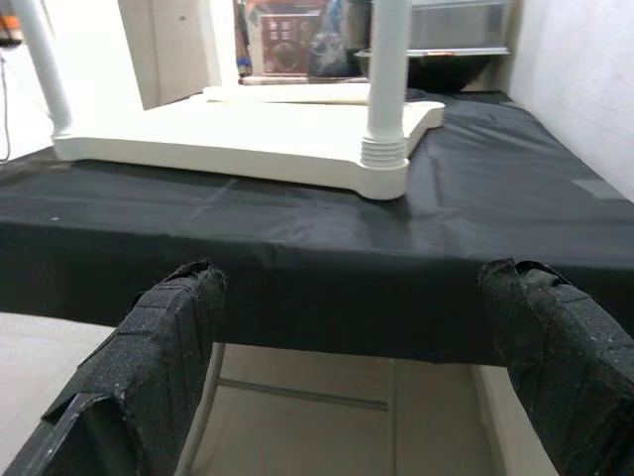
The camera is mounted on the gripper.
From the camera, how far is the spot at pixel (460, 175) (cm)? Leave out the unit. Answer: 47.3
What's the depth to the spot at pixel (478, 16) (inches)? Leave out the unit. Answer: 34.7
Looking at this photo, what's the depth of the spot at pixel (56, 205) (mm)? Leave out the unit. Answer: 427
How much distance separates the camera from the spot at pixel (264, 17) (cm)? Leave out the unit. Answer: 129.0
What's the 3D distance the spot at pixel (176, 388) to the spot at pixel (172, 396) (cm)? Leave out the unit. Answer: 0.2
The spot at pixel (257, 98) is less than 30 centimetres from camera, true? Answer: No.
